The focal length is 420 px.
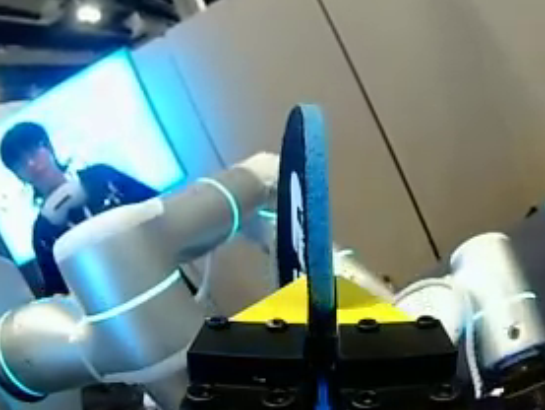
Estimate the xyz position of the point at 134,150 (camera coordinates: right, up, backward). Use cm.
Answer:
(-62.3, 22.3, -178.5)

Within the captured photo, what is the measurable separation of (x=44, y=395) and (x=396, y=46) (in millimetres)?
1886

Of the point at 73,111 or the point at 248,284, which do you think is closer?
the point at 73,111

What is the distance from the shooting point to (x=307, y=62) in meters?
1.87

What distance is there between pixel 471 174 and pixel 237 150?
1.21 meters

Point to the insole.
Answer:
(307, 213)

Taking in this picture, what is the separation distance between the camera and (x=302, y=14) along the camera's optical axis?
179.3 centimetres

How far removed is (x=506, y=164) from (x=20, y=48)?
19.556ft

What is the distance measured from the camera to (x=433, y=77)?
5.913 ft

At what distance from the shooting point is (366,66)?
5.991ft

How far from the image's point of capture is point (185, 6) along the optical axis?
15.799ft

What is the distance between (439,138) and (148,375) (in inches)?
72.28

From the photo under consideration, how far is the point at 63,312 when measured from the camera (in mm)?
425

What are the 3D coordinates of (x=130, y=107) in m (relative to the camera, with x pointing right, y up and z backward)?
(-0.640, 0.409, -1.737)

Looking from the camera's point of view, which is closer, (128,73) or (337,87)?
(128,73)

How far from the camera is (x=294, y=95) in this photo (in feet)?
6.36

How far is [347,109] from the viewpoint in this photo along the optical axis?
1909 mm

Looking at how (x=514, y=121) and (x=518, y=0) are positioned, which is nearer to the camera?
(x=518, y=0)
